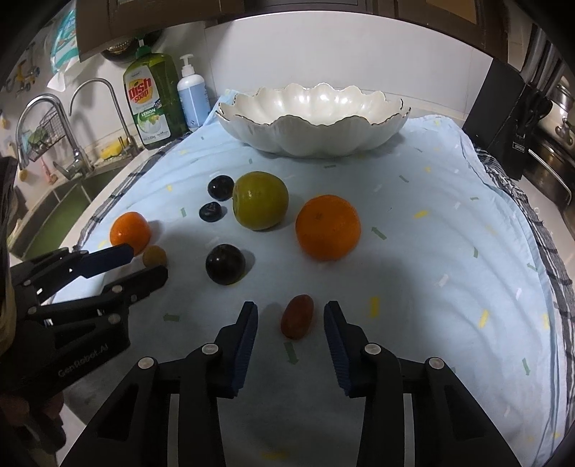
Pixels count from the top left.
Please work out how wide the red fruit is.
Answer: 0.018 meters
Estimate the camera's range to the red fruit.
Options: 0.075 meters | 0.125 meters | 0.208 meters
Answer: 0.125 meters
